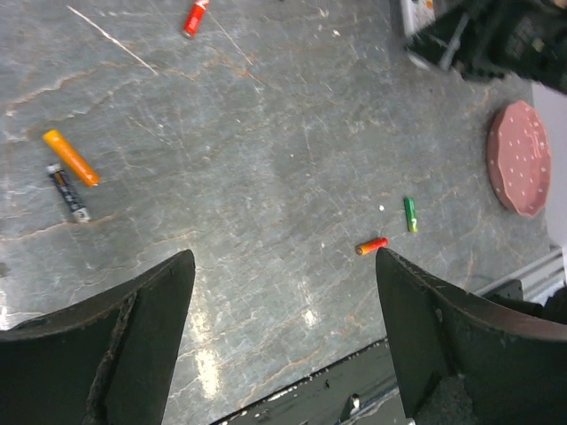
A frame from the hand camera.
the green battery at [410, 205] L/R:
Right.
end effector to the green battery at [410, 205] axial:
20.3 centimetres.
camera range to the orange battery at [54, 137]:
22.6 centimetres.
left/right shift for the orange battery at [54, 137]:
Left 15.1 centimetres.
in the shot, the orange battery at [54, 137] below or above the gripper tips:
Above.
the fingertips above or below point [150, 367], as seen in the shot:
Above.
